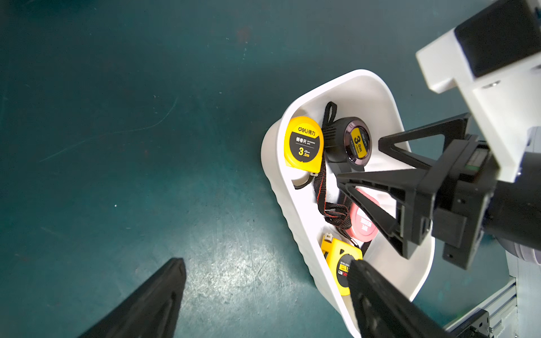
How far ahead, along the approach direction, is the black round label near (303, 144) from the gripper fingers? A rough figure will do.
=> ~12cm
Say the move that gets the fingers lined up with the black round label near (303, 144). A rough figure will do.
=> right: 4cm, up: 2cm
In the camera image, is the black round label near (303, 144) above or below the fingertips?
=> above
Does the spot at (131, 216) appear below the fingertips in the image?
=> no
